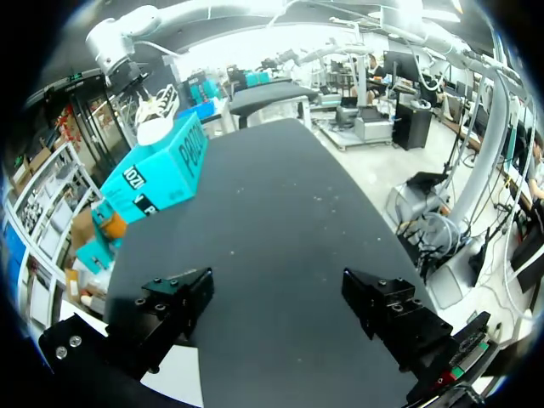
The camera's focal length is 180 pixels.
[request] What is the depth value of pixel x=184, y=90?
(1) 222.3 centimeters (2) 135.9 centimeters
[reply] (2)
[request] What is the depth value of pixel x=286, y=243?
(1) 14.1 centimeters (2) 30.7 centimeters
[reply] (2)
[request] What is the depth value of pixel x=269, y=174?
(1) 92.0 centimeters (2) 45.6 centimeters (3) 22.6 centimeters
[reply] (2)
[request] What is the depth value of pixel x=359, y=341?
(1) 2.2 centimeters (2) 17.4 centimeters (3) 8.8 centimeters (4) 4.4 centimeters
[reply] (2)
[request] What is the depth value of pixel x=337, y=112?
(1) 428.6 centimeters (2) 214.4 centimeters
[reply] (2)
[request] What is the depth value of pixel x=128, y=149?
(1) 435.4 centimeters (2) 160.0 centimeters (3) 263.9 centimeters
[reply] (3)
